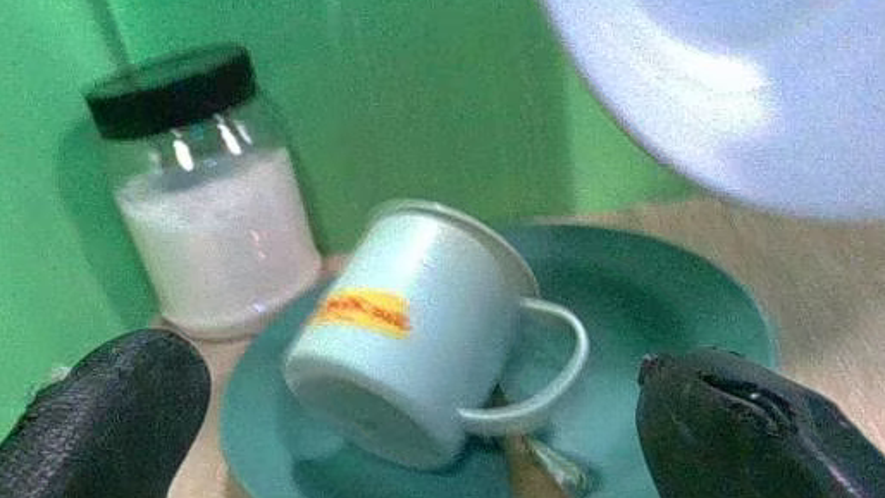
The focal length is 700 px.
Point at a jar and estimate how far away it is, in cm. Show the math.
Position in the image: (204, 188)
Endpoints: (122, 221), (293, 168)
Size in pixels = sqrt((293 - 122)^2 + (221 - 168)^2) = 179 px
Actual size ≈ 9.6 cm
Distance from the camera = focal length * actual size / size in pixels = 700 * 9.6 / 179 = 37.5 cm
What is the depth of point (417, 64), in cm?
40.2
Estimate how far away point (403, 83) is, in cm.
40.7
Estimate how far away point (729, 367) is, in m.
0.084
